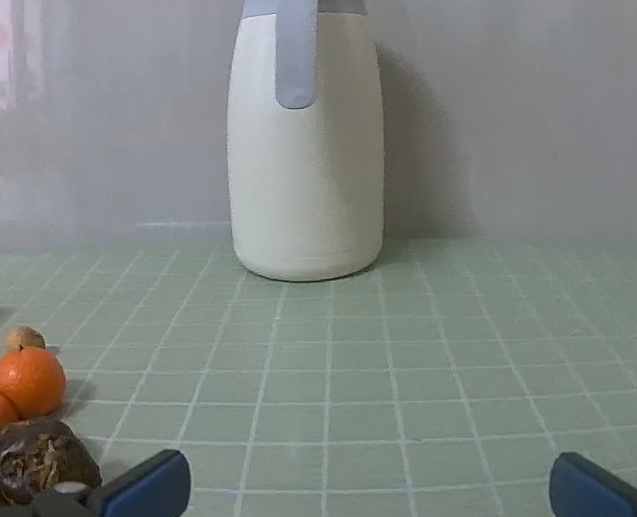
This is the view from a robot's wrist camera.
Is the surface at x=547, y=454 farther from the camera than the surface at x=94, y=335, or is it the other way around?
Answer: surface at x=94, y=335
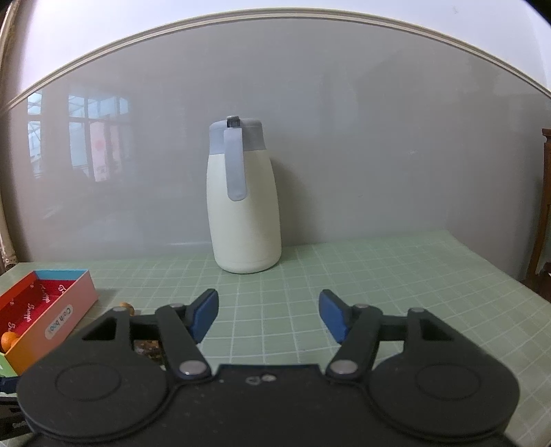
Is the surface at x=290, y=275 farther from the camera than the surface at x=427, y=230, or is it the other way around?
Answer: surface at x=427, y=230
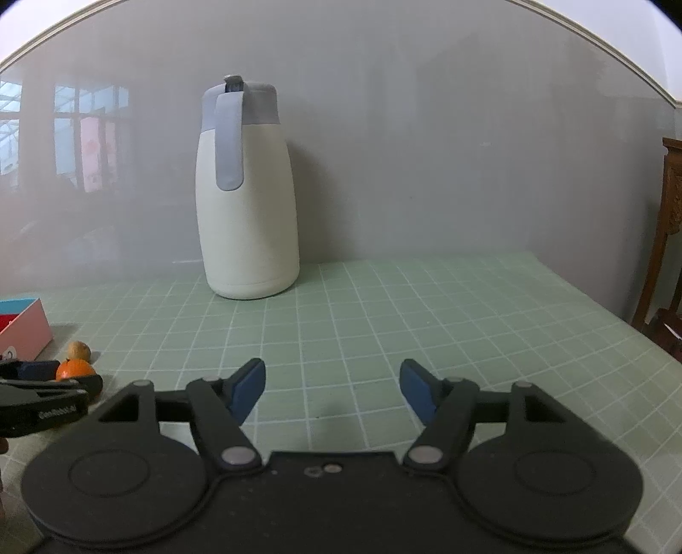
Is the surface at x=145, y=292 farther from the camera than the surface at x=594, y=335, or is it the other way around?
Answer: surface at x=145, y=292
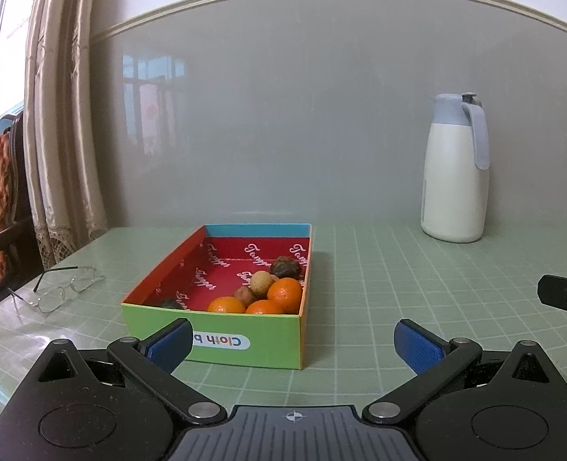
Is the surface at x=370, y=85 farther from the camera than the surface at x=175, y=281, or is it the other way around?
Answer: surface at x=370, y=85
